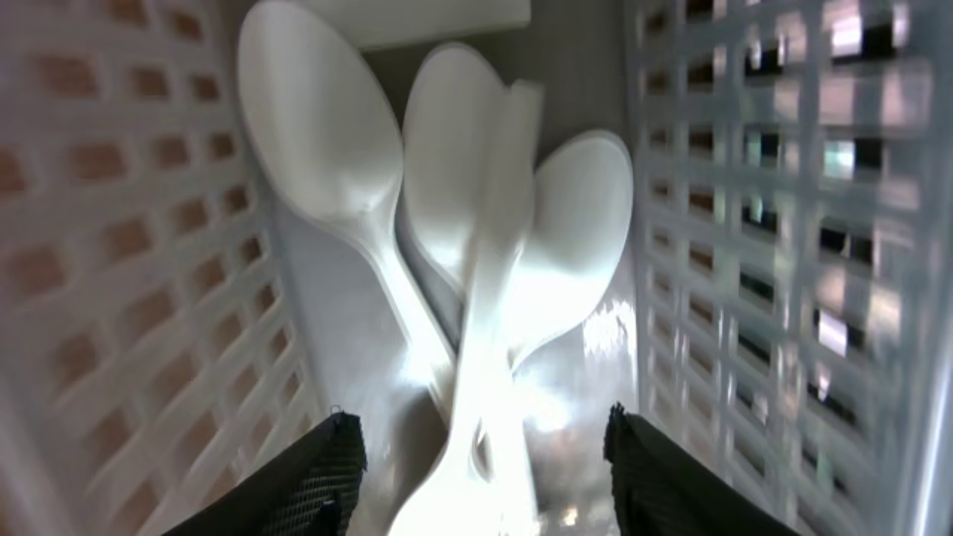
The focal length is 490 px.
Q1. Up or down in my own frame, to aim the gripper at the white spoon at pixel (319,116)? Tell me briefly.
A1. It's up in the gripper's frame.

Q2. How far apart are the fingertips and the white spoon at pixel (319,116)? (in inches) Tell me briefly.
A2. 3.7 in in a straight line.

